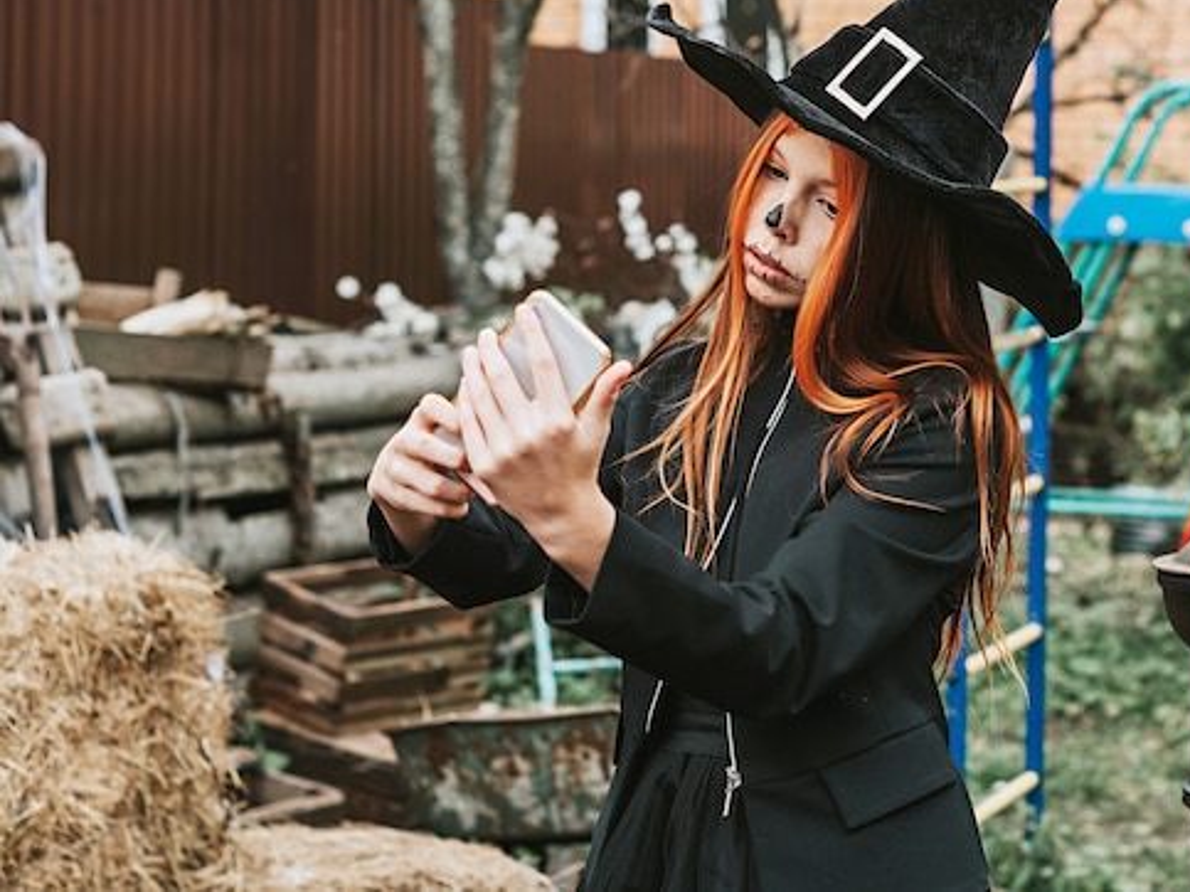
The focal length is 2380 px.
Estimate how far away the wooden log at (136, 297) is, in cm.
738.7
